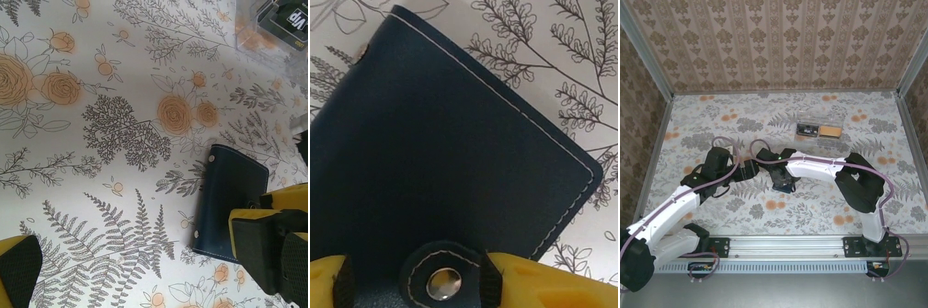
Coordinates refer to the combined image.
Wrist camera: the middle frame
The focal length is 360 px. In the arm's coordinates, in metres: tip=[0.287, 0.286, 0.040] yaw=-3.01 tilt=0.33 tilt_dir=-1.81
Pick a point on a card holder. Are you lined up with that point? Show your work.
Card holder: at (429, 180)
Going straight down, the gripper lands at: (414, 257)
Offset right in the image ~ 0.005 m
Offset up in the image ~ 0.022 m
Image right, in the arm's axes = (cos(yaw), sin(yaw)) = (cos(-3.01), sin(-3.01)) = (-0.991, -0.131)
Image up, in the arm's axes = (-sin(yaw), cos(yaw)) = (0.131, -0.991)
Move = offset right * image right + offset up * image up = 0.005 * (-0.991, -0.131) + 0.022 * (0.131, -0.991) = (-0.002, -0.022) m
New position = tip + move = (0.287, 0.286) + (-0.002, -0.022) = (0.285, 0.264) m
Distance to move = sqrt((-0.002)**2 + (-0.022)**2) = 0.022 m
Lined up (within 0.02 m)? 0.022 >= 0.02, so no
